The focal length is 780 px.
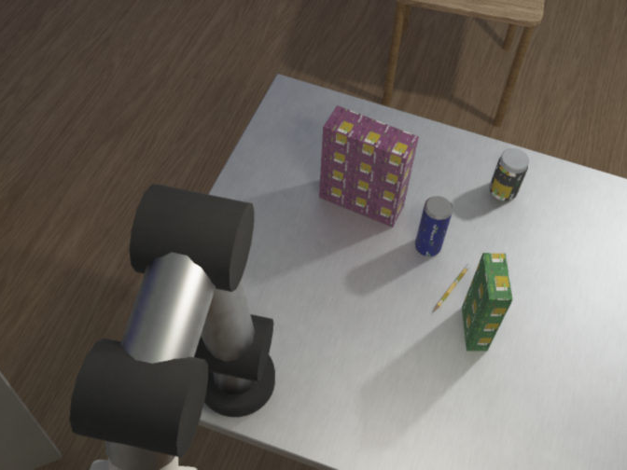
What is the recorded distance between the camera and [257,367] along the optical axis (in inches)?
45.91

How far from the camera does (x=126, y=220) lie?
2320 mm

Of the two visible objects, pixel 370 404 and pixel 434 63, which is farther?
pixel 434 63

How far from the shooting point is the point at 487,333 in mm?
1324

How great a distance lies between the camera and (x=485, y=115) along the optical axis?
260.3 centimetres

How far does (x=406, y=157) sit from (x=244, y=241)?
570 millimetres

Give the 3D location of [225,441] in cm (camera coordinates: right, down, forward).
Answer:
(-22.0, 51.7, 195.6)

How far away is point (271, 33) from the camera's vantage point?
2791 millimetres

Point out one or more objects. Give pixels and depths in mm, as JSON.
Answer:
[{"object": "jar", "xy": [508, 174], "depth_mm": 1502}, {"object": "pencil", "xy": [452, 286], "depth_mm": 1447}, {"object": "can", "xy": [433, 226], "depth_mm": 1403}, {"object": "box", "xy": [486, 301], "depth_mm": 1241}]

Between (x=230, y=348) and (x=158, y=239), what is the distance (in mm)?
345

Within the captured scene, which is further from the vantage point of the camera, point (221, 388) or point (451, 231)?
point (451, 231)

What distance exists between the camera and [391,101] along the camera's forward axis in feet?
8.611

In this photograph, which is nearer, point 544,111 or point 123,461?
point 123,461

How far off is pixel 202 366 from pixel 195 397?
0.032 m

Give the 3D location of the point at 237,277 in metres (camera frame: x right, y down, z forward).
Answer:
(-0.083, 0.047, 0.856)

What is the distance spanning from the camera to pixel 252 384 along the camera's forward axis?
1.289 metres

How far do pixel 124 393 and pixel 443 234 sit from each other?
2.676 ft

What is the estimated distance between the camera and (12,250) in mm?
2252
